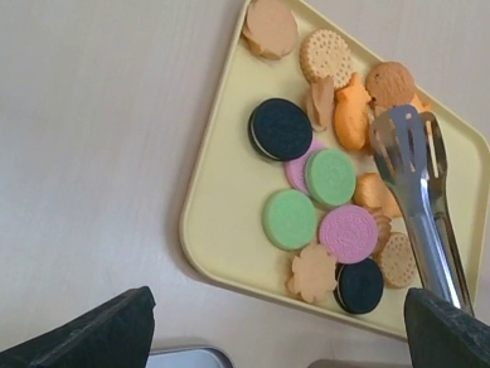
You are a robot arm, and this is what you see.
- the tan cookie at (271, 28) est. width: 42 mm.
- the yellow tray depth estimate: 335 mm.
